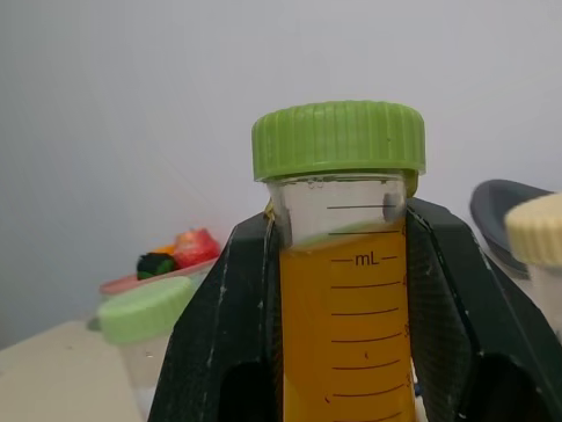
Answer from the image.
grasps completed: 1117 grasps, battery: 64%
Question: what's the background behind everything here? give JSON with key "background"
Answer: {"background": "plain light grey wall"}

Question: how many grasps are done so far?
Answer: 1117 grasps

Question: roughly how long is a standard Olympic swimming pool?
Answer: An Olympic swimming pool is 50 meters long.

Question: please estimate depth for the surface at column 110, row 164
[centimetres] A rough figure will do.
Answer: 88 centimeters

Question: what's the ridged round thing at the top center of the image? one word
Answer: Cap

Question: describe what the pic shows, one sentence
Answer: A dark gripper is holding a clear graduated container of orange contents with a green cap, with other capped containers and a bowl of colorful items blurred behind it.

